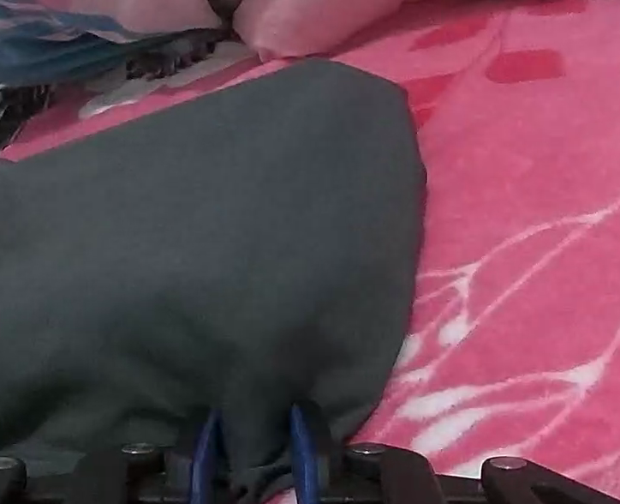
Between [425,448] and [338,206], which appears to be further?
[338,206]

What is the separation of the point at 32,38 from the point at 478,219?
0.463 meters

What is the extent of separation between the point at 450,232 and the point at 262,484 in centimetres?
11.3

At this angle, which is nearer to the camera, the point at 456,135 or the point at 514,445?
the point at 514,445

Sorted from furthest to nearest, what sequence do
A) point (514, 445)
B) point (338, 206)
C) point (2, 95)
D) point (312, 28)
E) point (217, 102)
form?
point (2, 95)
point (312, 28)
point (217, 102)
point (338, 206)
point (514, 445)

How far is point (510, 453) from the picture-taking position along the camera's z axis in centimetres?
13.2

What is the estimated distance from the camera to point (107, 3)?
47.5 cm

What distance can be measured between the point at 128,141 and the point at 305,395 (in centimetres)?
14.3

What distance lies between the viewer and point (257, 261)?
18.3 centimetres

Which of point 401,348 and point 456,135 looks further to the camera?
point 456,135

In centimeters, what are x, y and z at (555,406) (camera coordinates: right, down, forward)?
(5.7, 3.5, 13.8)

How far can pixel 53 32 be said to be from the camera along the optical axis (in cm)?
51.4

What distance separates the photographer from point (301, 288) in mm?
174

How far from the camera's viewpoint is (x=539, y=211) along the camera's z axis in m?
0.204

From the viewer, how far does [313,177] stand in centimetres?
21.8

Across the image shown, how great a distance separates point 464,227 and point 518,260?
0.029m

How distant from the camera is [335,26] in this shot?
1.370 feet

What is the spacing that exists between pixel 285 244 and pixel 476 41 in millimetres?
231

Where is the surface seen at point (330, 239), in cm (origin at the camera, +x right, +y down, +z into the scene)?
(0.6, -0.4, 19.5)

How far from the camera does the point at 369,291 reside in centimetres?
18.3

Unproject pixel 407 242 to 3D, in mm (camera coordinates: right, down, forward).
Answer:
(31, -3, 204)

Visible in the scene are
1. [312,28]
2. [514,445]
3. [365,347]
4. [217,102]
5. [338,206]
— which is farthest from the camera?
[312,28]

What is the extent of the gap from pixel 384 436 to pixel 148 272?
0.241 ft
